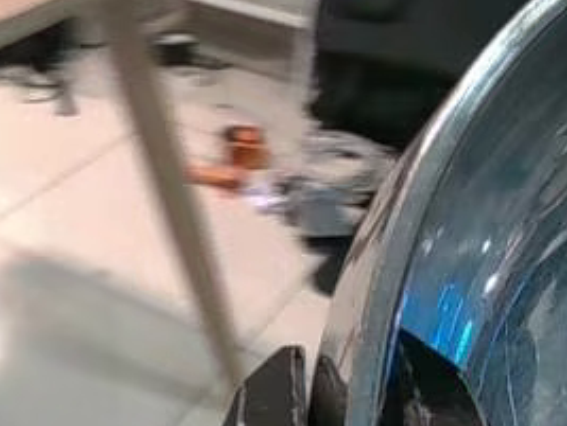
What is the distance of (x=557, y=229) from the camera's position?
126 millimetres

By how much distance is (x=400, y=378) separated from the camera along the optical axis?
8.5cm

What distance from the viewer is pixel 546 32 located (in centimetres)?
9.7

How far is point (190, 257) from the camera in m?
0.916

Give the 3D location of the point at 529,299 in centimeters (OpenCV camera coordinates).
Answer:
(3.6, 1.3, 12.5)

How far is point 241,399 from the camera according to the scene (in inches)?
3.33

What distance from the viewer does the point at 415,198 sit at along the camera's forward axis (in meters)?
0.086

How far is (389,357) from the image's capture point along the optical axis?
8.5 centimetres

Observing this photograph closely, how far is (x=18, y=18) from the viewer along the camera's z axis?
551 millimetres

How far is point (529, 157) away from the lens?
11.8 centimetres
